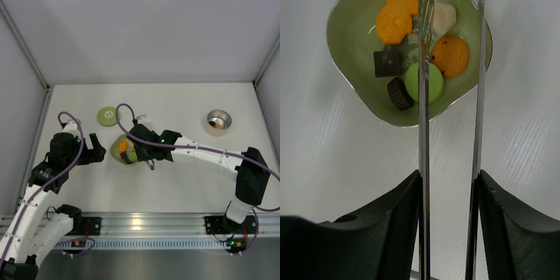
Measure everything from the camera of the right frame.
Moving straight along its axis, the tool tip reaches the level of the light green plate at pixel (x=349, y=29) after 6.4 in.
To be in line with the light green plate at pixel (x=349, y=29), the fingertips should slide 4.2 in left.
